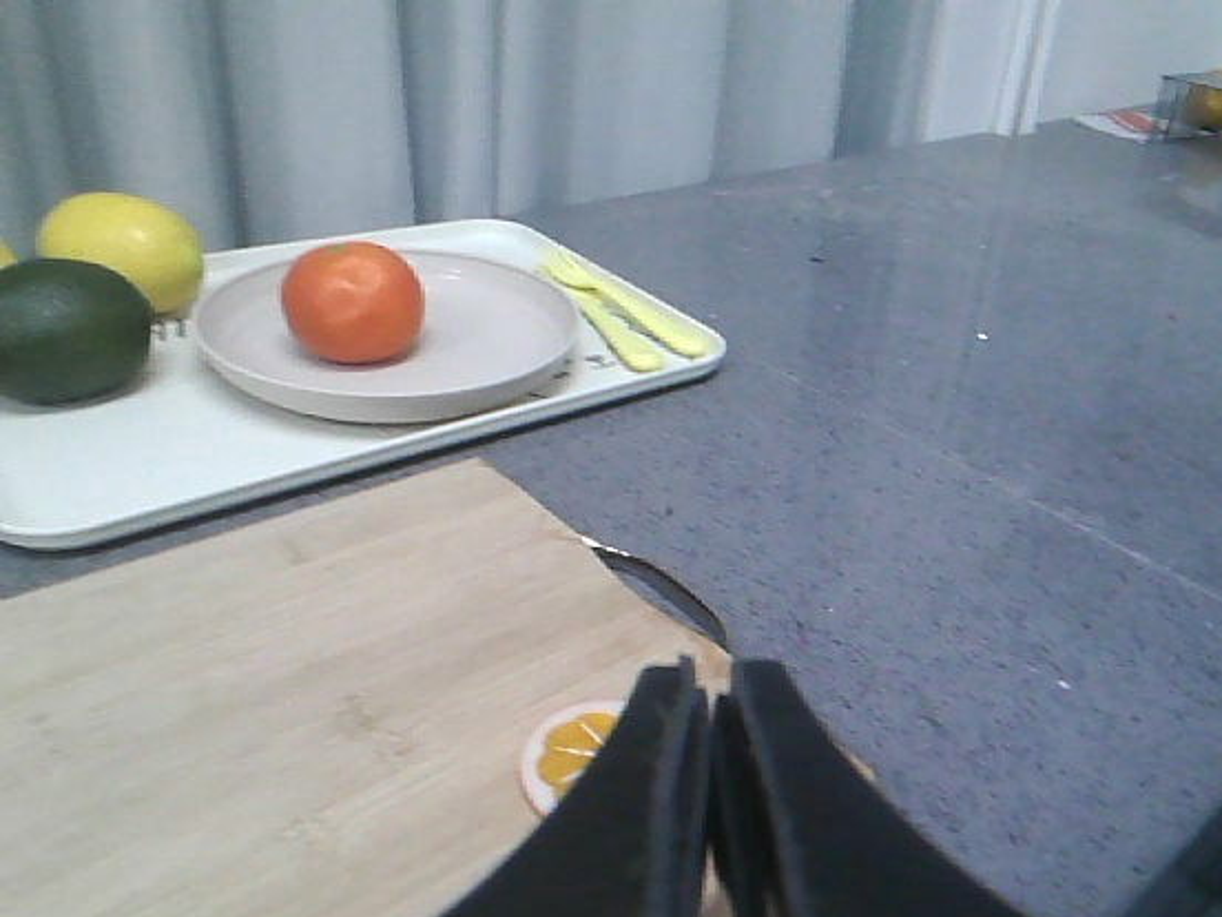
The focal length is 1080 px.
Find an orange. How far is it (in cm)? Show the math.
Location: (350, 297)
Edges: (282, 302), (423, 302)
Size in the image = 423 - 282 = 141 px
Actual size ~ 6.9 cm
Distance from the camera = focal length * actual size / size in the image = 1080 * 6.9 / 141 = 52.9 cm
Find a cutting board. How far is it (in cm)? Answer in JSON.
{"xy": [268, 720], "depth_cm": 34.4}
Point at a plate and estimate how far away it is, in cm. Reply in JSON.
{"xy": [499, 326], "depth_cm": 64.5}
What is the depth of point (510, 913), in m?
0.071
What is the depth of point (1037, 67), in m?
1.215
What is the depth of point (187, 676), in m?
0.357
